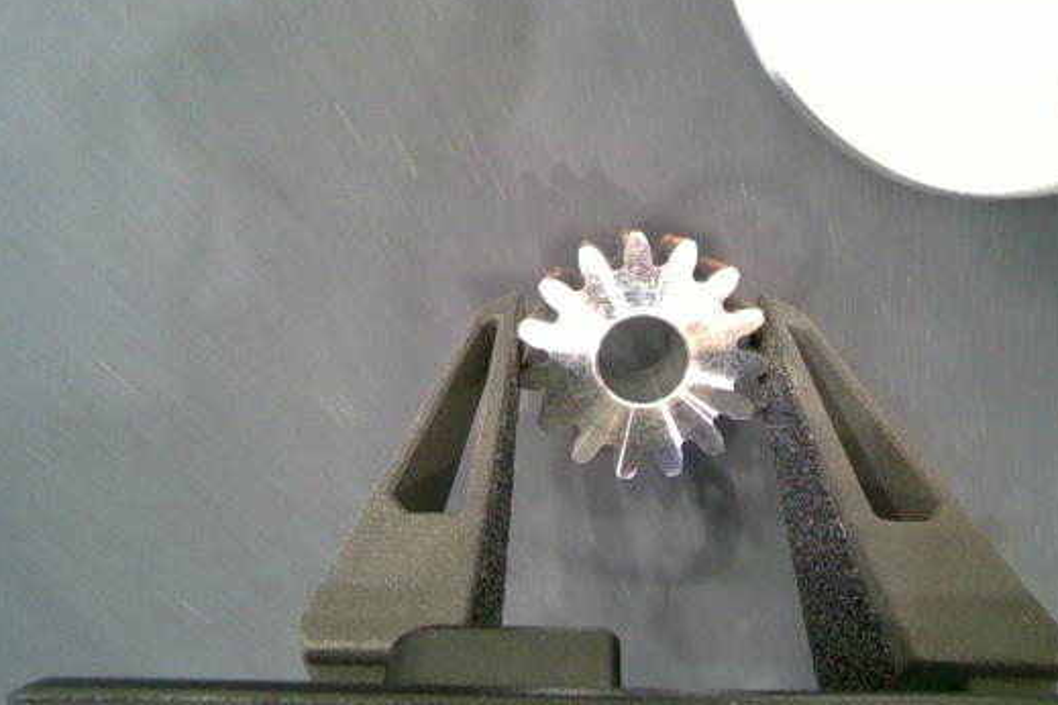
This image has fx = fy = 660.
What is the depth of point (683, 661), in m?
0.171
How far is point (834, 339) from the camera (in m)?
0.163
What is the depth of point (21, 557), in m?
0.164
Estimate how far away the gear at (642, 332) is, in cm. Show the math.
Actual size ≈ 4.1 cm
Edge pixels: (637, 230), (648, 452)
Size in pixels = √((648 - 637)² + (452 - 230)²) = 222 px
Depth = focal length · actual size / size in pixels = 660 · 4.1 / 222 = 12.2 cm
